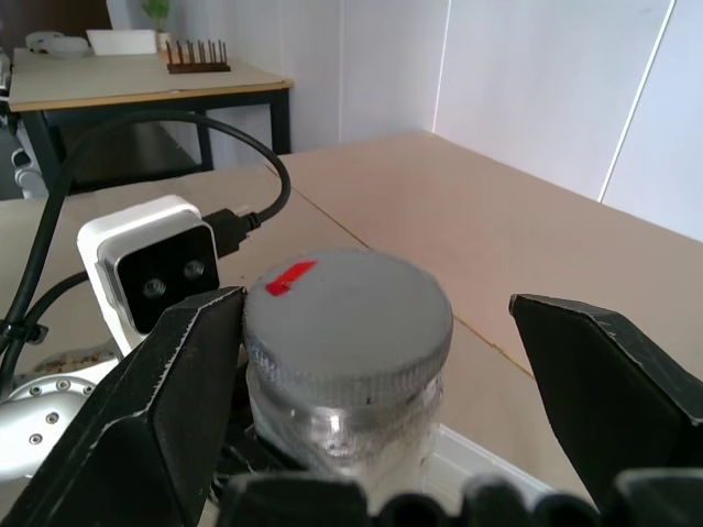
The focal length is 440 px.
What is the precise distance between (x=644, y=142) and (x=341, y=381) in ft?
2.241

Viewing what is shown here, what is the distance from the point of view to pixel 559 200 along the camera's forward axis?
26.76 inches

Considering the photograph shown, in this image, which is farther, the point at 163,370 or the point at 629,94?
the point at 629,94

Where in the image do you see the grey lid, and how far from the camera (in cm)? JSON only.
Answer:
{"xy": [345, 314], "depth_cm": 9.4}

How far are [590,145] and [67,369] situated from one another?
2.332 ft

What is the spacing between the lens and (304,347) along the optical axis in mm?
86

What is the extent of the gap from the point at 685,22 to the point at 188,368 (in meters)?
0.700

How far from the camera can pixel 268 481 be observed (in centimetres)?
4.8

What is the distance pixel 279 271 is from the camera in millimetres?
112

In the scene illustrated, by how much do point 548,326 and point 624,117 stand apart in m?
0.660

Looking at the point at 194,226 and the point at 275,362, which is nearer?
the point at 275,362

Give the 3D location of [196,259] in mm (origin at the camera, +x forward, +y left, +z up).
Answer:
(170, 61, 2)

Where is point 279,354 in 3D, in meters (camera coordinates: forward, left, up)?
(0.085, 0.014, -0.018)

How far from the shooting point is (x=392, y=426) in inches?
3.57

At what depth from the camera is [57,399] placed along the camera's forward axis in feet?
0.658

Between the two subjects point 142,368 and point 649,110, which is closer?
point 142,368

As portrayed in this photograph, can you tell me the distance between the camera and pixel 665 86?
1.834 ft

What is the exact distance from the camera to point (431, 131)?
35.74 inches
